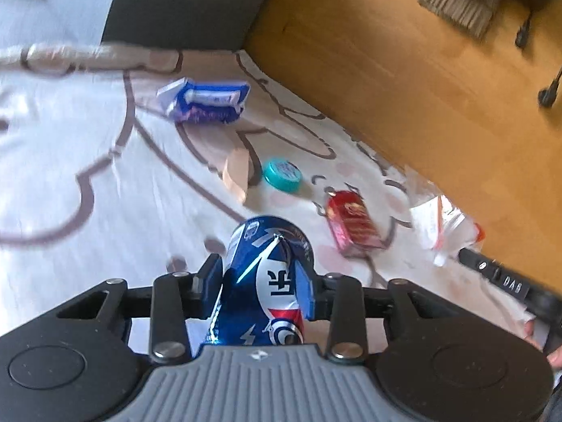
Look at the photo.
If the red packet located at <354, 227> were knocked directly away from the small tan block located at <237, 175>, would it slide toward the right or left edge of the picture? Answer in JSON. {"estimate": "right"}
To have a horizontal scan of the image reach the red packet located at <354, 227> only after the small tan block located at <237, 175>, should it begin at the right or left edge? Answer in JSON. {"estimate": "left"}
